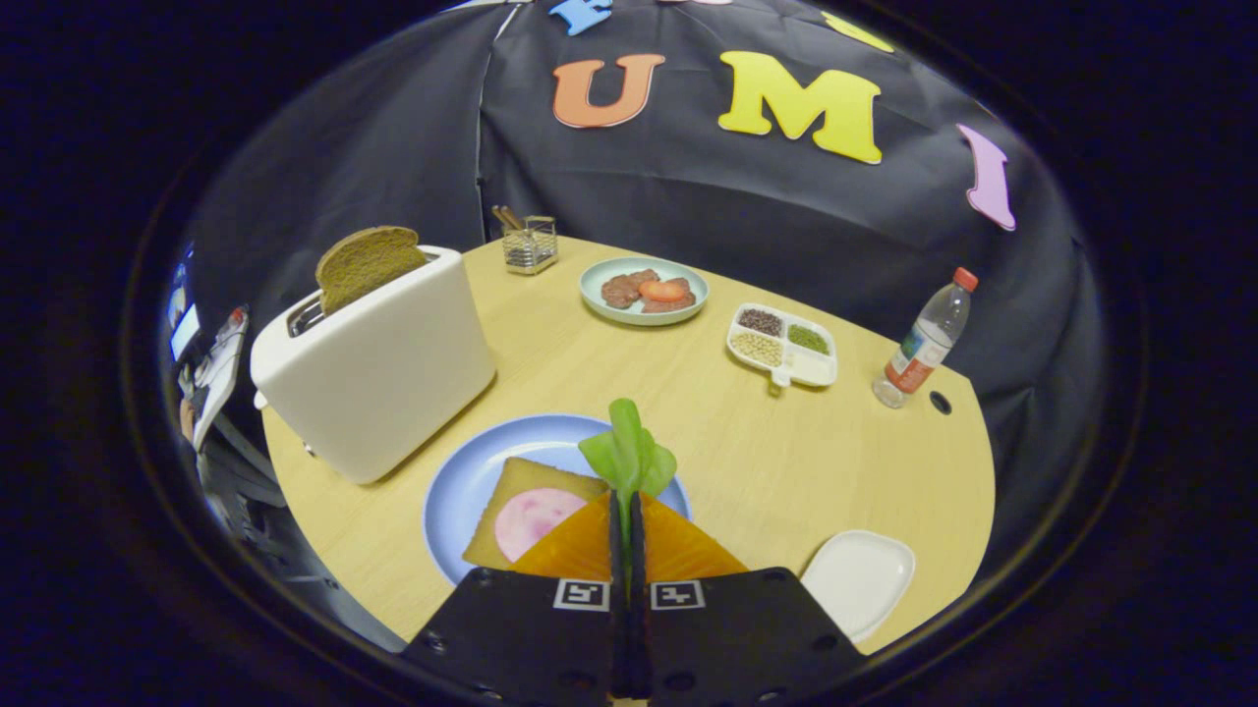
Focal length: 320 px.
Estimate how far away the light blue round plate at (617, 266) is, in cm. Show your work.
Physical size ≈ 20.2 cm
Edge pixels: (581, 291), (708, 291)
Apparent size = 708 - 581 = 127 px
Depth = focal length · physical size / apparent size = 320 · 20.2 / 127 = 50.9 cm
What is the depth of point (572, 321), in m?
0.436
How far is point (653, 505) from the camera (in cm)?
12.3
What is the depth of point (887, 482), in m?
0.228
